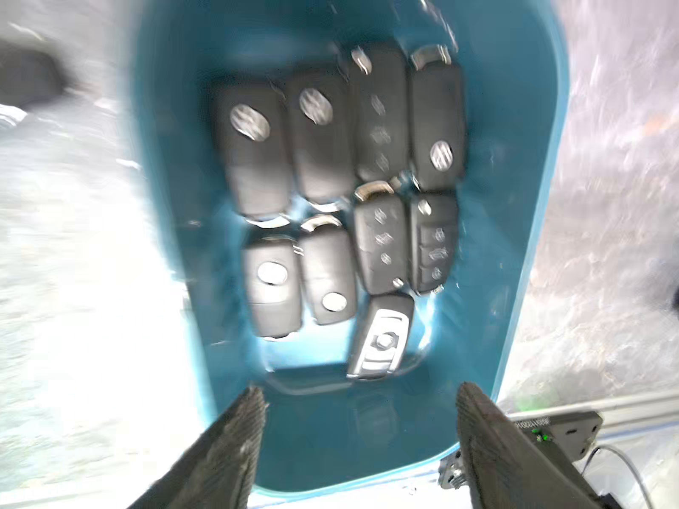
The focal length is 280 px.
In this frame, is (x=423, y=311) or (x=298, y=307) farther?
(x=423, y=311)

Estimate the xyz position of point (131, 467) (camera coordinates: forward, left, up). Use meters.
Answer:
(0.232, 0.156, -0.150)

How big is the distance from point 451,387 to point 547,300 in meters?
0.125

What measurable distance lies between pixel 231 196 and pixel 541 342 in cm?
29.6

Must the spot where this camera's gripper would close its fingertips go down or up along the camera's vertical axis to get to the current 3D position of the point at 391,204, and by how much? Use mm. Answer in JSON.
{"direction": "up", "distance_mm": 75}

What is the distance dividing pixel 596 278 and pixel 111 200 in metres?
0.370

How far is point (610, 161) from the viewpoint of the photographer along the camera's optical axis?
0.203 m

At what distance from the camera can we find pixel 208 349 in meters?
0.135

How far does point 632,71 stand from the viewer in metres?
0.180

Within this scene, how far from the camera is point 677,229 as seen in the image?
241mm

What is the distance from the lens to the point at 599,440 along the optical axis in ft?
1.127

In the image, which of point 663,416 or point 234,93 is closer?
point 234,93

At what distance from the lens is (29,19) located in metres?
0.129

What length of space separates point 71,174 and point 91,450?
185mm

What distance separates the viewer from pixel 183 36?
3.98 inches

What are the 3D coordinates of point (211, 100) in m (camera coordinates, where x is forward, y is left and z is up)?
(0.134, 0.059, 0.067)

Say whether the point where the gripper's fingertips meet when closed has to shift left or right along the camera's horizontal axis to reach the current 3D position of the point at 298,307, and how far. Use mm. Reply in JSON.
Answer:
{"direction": "left", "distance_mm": 32}

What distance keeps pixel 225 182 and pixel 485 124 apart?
146mm

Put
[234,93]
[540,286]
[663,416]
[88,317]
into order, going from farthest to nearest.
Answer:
[663,416] > [540,286] > [88,317] > [234,93]

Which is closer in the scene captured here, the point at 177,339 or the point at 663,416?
the point at 177,339

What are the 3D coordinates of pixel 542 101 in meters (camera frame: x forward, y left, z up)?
(0.117, -0.090, 0.063)

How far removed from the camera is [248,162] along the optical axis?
145 millimetres

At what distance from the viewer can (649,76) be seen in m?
0.183

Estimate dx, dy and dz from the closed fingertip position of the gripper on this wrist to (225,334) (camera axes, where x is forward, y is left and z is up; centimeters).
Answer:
(5.9, 6.6, 0.8)

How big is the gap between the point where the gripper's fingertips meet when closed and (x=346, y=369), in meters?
0.132

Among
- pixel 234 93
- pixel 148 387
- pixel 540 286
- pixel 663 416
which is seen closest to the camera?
pixel 234 93

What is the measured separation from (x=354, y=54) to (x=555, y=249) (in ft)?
0.701
